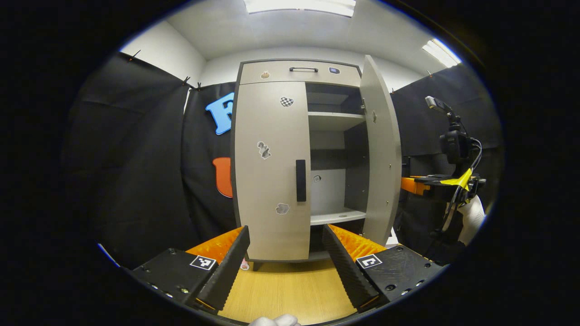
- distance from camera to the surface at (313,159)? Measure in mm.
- 750 millimeters
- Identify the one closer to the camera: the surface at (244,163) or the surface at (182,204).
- the surface at (244,163)
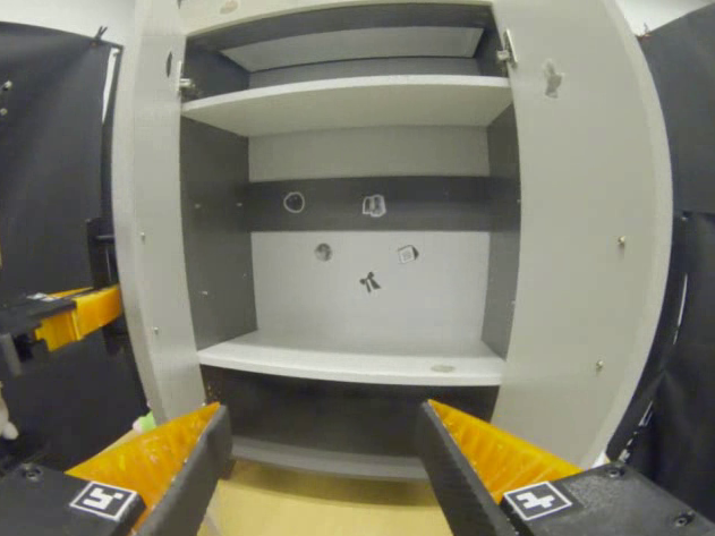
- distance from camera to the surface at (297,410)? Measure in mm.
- 790 millimeters
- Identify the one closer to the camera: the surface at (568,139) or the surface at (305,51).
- the surface at (568,139)
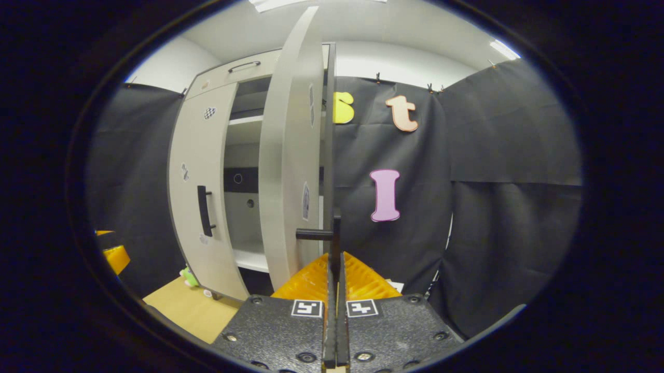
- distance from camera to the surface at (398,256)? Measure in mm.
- 908 millimeters
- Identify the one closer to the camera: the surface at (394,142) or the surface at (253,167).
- the surface at (253,167)
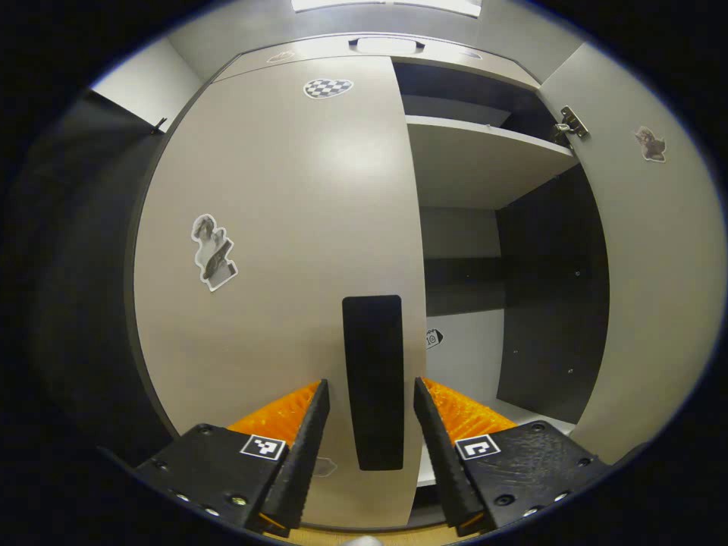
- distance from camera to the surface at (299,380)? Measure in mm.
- 159 millimeters
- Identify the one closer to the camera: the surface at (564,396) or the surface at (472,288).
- the surface at (564,396)
